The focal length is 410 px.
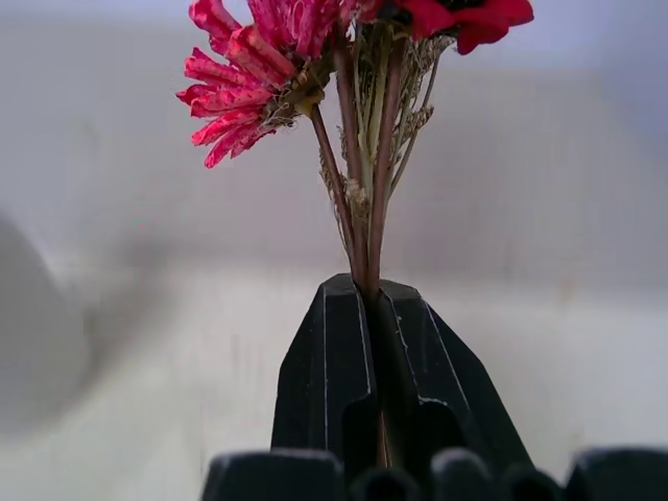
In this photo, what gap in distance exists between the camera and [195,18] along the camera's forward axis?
3.74 inches

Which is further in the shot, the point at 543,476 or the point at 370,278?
the point at 370,278

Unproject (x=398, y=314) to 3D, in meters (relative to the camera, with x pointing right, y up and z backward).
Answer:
(0.012, -0.012, -0.074)

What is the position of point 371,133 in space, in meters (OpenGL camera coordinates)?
(0.009, 0.025, -0.088)

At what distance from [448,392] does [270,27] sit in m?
0.082

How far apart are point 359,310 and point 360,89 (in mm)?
48

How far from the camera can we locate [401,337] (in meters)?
0.069

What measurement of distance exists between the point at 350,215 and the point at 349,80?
29mm

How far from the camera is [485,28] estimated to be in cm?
8.5

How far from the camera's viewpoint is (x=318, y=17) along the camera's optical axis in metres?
0.085

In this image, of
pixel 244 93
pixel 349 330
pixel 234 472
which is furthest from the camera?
pixel 244 93

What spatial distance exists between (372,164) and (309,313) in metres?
0.034

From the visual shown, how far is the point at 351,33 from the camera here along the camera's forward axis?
0.089 meters

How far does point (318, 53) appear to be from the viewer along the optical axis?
0.088 meters

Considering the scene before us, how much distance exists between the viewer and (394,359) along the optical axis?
67mm

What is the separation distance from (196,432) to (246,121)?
7.17 inches

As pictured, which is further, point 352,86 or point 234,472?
point 352,86

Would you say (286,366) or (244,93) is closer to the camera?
(286,366)

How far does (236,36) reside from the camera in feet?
0.282

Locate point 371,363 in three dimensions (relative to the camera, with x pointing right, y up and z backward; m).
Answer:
(0.007, -0.018, -0.064)

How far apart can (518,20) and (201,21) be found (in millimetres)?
70

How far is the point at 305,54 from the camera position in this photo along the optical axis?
0.293ft

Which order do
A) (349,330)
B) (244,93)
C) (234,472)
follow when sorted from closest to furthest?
(234,472)
(349,330)
(244,93)
